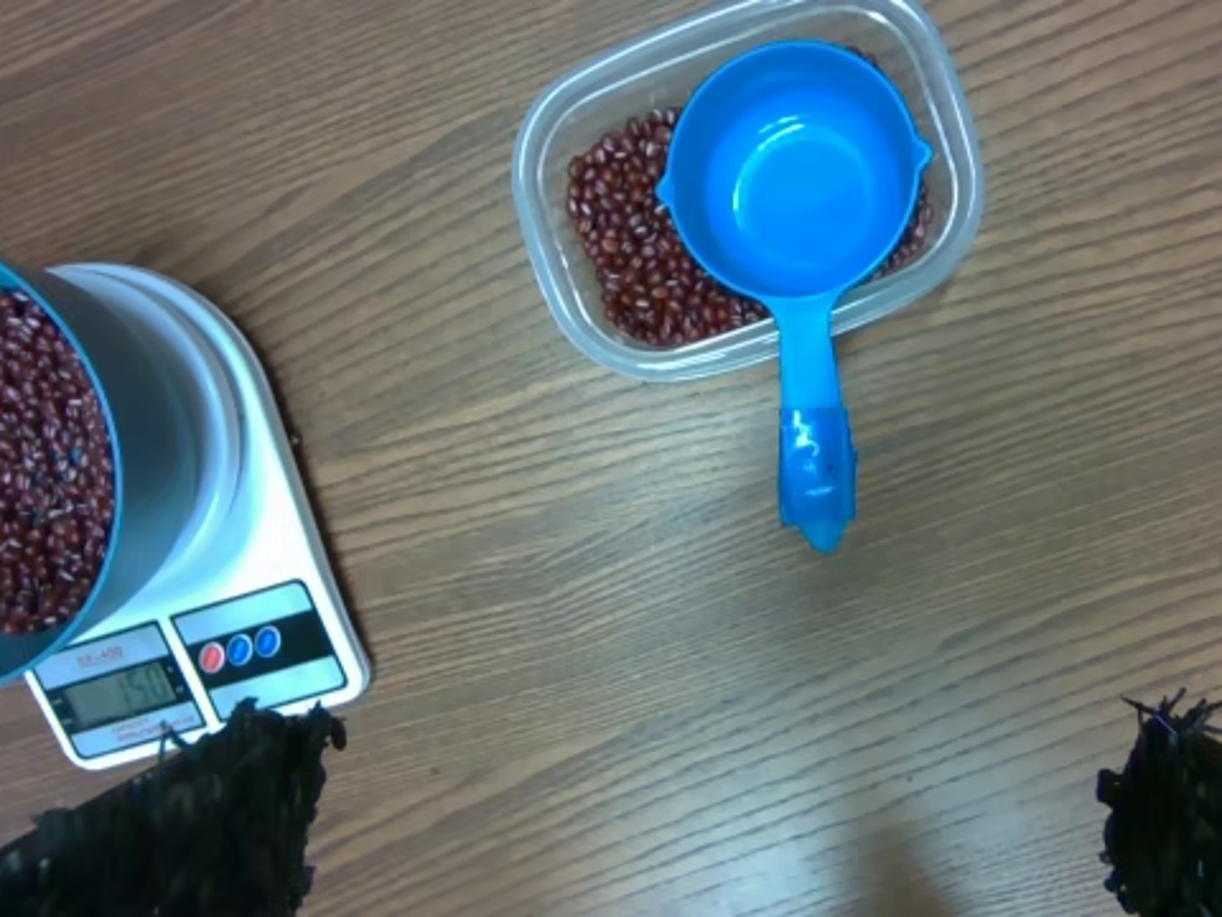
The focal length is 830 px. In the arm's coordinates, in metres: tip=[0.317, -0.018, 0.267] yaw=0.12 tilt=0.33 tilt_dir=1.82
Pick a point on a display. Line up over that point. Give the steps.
Display: pixel (128, 691)
Going straight down, the gripper lands at: (759, 473)
Error right in the image: about -0.292 m
Error up in the image: about -0.105 m
Image right, in the arm's axes = (cos(yaw), sin(yaw)) = (cos(0.12), sin(0.12)) = (0.993, 0.120)
Image up, in the arm's axes = (-sin(yaw), cos(yaw)) = (-0.120, 0.993)
Move = error right * image right + error up * image up = -0.292 * (0.993, 0.120) + (-0.105) * (-0.120, 0.993) = (-0.277, -0.139) m
Goal = tip + move = (0.317, -0.018) + (-0.277, -0.139) = (0.040, -0.157) m
Distance to move = sqrt((-0.277)^2 + (-0.139)^2) = 0.310 m
Already lined up (within 0.02 m)? 0.310 >= 0.02, so no
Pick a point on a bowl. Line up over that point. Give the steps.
Bowl: pixel (642, 77)
Going straight down, the gripper lands at: (759, 473)
Error right in the image: about -0.042 m
Error up in the image: about 0.149 m
Image right, in the arm's axes = (cos(yaw), sin(yaw)) = (cos(0.12), sin(0.12)) = (0.993, 0.120)
Image up, in the arm's axes = (-sin(yaw), cos(yaw)) = (-0.120, 0.993)
Move = error right * image right + error up * image up = -0.042 * (0.993, 0.120) + 0.149 * (-0.120, 0.993) = (-0.060, 0.143) m
Goal = tip + move = (0.317, -0.018) + (-0.060, 0.143) = (0.257, 0.125) m
Distance to move = sqrt((-0.060)^2 + 0.143^2) = 0.155 m
Already lined up (within 0.02 m)? 0.155 >= 0.02, so no
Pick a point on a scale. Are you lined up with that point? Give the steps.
Scale: pixel (235, 632)
Going straight down, the gripper lands at: (759, 473)
Error right in the image: about -0.237 m
Error up in the image: about -0.074 m
Image right, in the arm's axes = (cos(yaw), sin(yaw)) = (cos(0.12), sin(0.12)) = (0.993, 0.120)
Image up, in the arm's axes = (-sin(yaw), cos(yaw)) = (-0.120, 0.993)
Move = error right * image right + error up * image up = -0.237 * (0.993, 0.120) + (-0.074) * (-0.120, 0.993) = (-0.226, -0.102) m
Goal = tip + move = (0.317, -0.018) + (-0.226, -0.102) = (0.091, -0.120) m
Distance to move = sqrt((-0.226)^2 + (-0.102)^2) = 0.248 m
Lined up (within 0.02 m)? 0.248 >= 0.02, so no
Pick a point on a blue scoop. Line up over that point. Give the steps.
Blue scoop: pixel (800, 154)
Going straight down, the gripper lands at: (759, 473)
Error right in the image: about 0.016 m
Error up in the image: about 0.129 m
Image right, in the arm's axes = (cos(yaw), sin(yaw)) = (cos(0.12), sin(0.12)) = (0.993, 0.120)
Image up, in the arm's axes = (-sin(yaw), cos(yaw)) = (-0.120, 0.993)
Move = error right * image right + error up * image up = 0.016 * (0.993, 0.120) + 0.129 * (-0.120, 0.993) = (0.000, 0.130) m
Goal = tip + move = (0.317, -0.018) + (0.000, 0.130) = (0.317, 0.112) m
Distance to move = sqrt(0.000^2 + 0.130^2) = 0.130 m
Already lined up (within 0.02 m)? 0.130 >= 0.02, so no
